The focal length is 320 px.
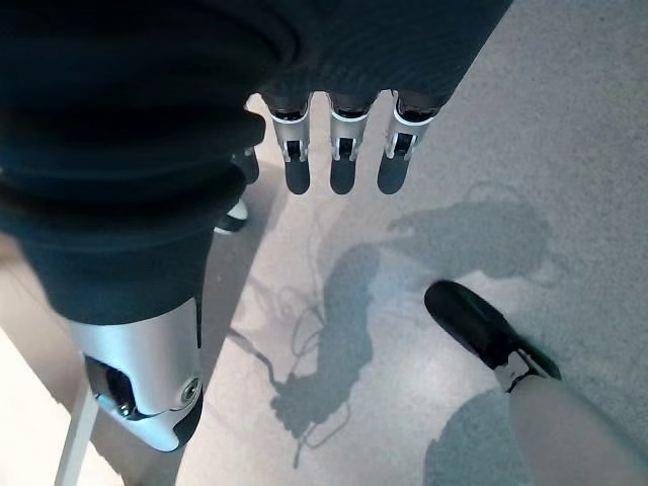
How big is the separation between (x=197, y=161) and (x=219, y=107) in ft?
0.039

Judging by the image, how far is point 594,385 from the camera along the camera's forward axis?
442mm

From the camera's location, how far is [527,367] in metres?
0.369

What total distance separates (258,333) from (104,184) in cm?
64.7

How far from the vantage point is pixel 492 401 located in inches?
19.30

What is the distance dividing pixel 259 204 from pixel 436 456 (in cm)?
56.6

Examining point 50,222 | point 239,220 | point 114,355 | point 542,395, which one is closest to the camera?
point 50,222

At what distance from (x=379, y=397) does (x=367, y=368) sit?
52 mm

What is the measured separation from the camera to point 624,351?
0.431 m

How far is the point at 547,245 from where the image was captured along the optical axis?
0.475 meters

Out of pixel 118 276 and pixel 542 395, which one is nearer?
pixel 118 276

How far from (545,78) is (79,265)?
654 millimetres

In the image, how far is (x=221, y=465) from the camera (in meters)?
0.705

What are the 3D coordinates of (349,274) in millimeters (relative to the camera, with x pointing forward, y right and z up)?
(597, 79, -30)

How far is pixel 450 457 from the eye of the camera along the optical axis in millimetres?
508

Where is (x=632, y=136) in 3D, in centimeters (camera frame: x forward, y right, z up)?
(44.0, 45.4, 17.1)

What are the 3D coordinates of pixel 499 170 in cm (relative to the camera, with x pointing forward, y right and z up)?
(50.8, 30.4, 13.9)

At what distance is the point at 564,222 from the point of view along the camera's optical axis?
46.8cm

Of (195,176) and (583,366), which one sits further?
(583,366)

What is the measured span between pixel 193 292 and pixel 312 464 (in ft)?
2.079

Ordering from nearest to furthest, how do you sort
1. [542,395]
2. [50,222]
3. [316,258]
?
1. [50,222]
2. [542,395]
3. [316,258]

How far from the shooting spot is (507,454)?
478 millimetres

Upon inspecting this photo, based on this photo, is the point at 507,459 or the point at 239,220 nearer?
the point at 507,459
